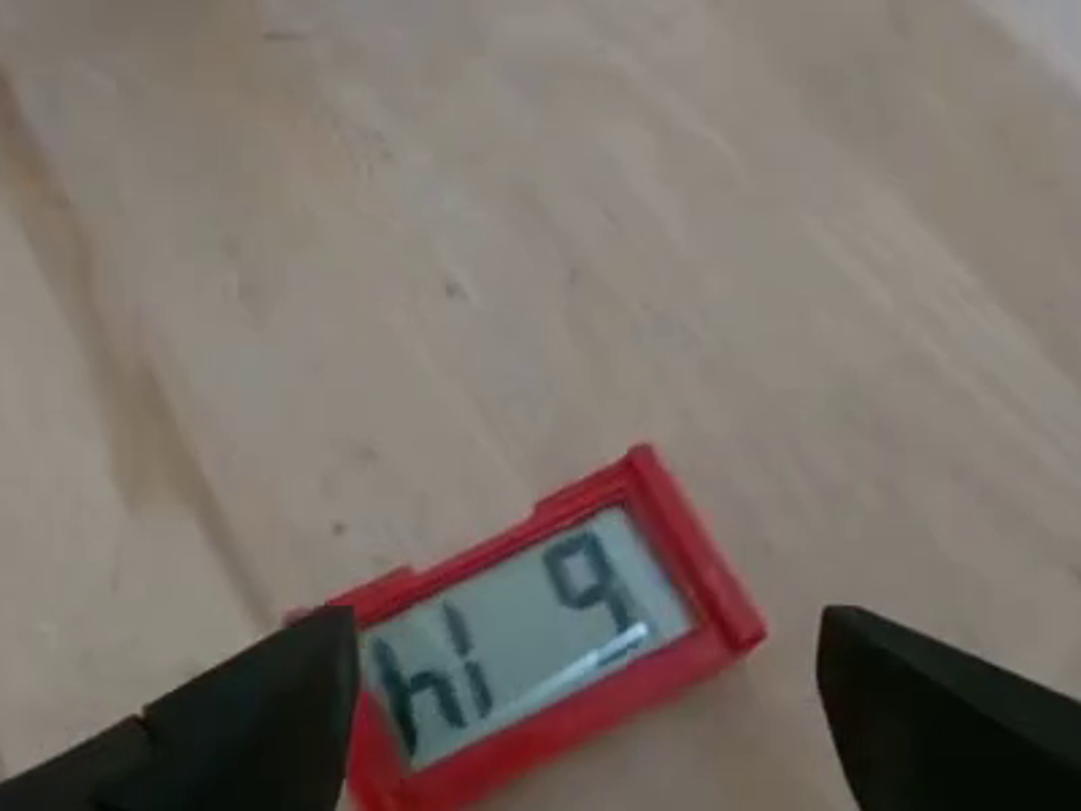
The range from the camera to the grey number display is 12.7 cm.
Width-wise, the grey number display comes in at 2.1 cm.
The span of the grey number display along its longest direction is 4.5 cm.
